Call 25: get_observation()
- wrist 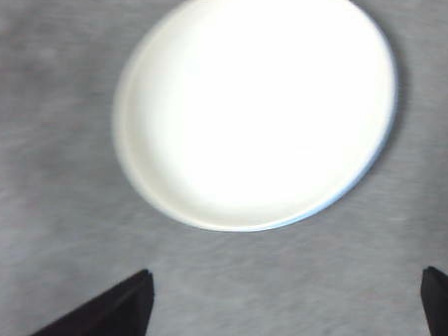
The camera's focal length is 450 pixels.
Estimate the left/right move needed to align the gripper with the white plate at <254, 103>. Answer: left 1.0 inches
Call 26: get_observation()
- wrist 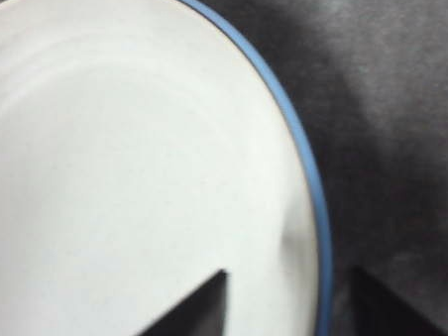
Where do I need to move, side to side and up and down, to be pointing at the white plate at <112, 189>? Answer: left 2.8 inches, up 0.1 inches
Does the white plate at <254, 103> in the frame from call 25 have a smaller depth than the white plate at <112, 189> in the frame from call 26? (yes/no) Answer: no
